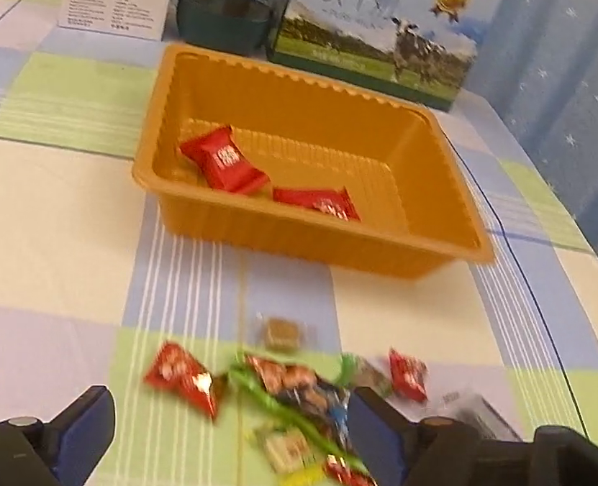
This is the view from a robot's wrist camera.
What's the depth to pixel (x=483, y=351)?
42 cm
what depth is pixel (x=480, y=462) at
9 cm
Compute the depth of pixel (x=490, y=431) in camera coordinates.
33 cm
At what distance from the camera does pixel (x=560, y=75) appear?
88 cm
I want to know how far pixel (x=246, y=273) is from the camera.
39 cm
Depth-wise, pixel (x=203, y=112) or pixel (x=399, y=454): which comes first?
Pixel (x=399, y=454)
